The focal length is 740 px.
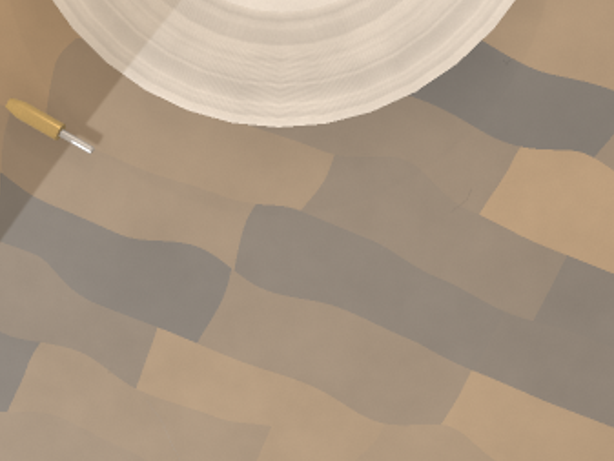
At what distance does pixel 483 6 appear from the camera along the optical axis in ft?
1.06

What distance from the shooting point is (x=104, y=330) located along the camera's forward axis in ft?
1.27

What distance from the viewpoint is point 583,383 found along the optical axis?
383mm

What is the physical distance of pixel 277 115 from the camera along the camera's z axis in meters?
0.34

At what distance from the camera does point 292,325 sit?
1.251 ft

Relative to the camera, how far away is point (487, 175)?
36.2 centimetres

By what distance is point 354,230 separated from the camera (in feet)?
1.21

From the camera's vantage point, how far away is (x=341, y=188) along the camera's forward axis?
36.5 centimetres
